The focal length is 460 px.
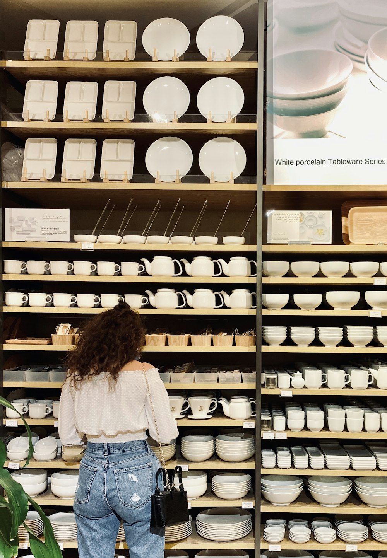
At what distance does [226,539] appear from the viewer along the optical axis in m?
2.39

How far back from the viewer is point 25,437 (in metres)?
2.54

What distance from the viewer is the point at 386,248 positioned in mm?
2445

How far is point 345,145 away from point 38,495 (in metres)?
2.50

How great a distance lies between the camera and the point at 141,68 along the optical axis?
99.0 inches

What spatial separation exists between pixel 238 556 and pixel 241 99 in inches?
97.0

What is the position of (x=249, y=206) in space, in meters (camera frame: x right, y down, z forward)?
(0.35, -0.45, 2.90)

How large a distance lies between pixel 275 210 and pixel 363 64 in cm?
90

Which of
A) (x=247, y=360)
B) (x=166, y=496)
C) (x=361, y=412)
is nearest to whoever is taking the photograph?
(x=166, y=496)

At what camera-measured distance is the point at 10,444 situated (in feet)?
8.22

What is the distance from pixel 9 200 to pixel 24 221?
208 millimetres

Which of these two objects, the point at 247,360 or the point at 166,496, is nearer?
the point at 166,496

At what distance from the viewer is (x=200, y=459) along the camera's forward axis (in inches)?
98.3

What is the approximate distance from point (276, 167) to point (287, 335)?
3.31 ft

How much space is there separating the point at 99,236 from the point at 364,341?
62.0 inches

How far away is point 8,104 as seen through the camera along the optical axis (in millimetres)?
2984

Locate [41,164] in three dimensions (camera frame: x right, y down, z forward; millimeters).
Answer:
(-856, -642, 2607)

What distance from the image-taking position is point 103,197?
8.98 ft

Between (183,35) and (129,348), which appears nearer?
(129,348)

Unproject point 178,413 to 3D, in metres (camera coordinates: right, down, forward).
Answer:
(-0.08, 0.73, 2.51)

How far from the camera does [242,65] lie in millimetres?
2463

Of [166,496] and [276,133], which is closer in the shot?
[166,496]

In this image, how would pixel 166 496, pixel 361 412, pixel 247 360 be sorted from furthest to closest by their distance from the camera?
pixel 247 360
pixel 361 412
pixel 166 496
